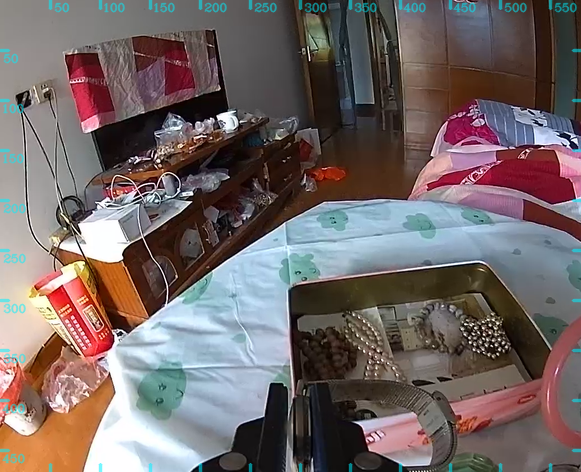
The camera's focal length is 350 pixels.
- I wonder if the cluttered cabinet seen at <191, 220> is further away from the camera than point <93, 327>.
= yes
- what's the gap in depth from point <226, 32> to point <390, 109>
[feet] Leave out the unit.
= 7.2
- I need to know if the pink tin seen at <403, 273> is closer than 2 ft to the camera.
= yes
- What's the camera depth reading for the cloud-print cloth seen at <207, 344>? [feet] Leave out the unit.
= 1.0
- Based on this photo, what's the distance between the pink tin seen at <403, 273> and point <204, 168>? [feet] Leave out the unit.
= 4.9
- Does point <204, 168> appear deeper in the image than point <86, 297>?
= yes
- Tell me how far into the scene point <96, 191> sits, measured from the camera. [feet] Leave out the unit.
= 4.4
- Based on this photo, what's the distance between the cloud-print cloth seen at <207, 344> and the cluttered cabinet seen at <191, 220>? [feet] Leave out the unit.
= 3.6
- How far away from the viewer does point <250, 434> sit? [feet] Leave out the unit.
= 0.3
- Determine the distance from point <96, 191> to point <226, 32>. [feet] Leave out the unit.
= 4.5
